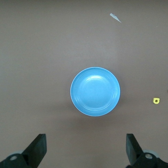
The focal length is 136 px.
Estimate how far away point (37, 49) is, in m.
0.54
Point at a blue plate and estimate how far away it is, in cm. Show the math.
Pixel: (95, 92)
Edge pixels: (70, 92), (120, 92)
Span in the image = 120 - 70 = 50 px
Real span ≈ 19.8 cm
Distance from the camera = focal length · real span / span in the image = 136 · 19.8 / 50 = 53.9 cm
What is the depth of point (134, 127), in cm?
57.9
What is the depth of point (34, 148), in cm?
12.0
